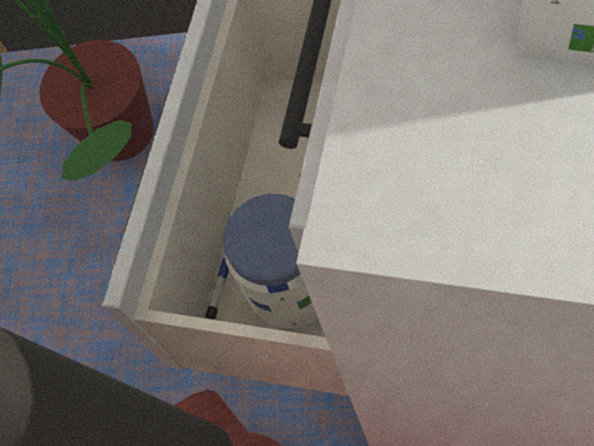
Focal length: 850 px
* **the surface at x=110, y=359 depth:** 897mm.
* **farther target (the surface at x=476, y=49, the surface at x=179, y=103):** The surface at x=179, y=103.
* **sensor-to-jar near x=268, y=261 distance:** 595mm.
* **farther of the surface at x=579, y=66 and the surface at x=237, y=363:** The surface at x=237, y=363.
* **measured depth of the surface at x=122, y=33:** 1898mm.
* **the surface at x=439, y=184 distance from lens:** 347mm.
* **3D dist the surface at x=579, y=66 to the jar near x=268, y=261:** 288mm.
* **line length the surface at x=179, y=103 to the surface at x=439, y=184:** 309mm.
